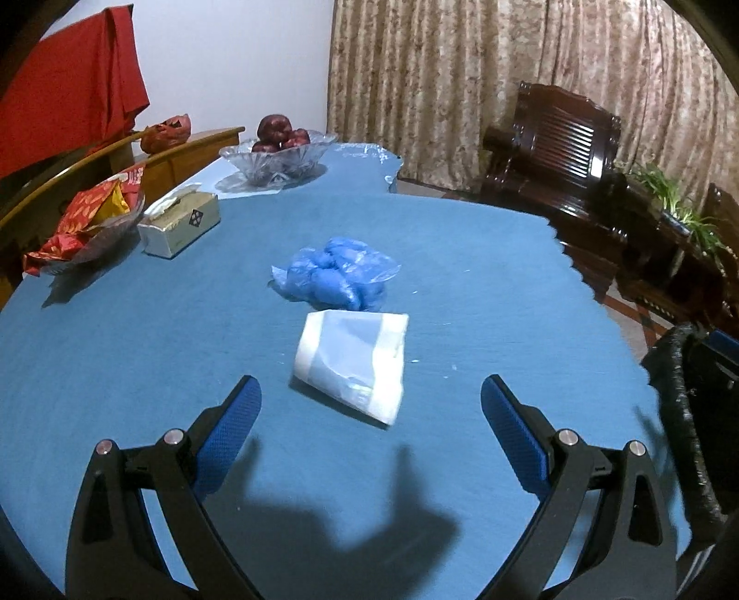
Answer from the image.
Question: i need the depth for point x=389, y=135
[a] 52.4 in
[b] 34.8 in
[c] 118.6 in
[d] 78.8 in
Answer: d

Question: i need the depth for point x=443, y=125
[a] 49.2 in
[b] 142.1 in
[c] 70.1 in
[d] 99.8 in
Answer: c

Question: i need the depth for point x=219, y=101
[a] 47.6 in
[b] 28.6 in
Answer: a

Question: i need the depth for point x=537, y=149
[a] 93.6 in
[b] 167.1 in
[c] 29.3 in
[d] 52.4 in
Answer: d

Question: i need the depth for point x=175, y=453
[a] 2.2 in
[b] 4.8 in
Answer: a

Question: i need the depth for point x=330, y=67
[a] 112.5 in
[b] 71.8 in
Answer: b

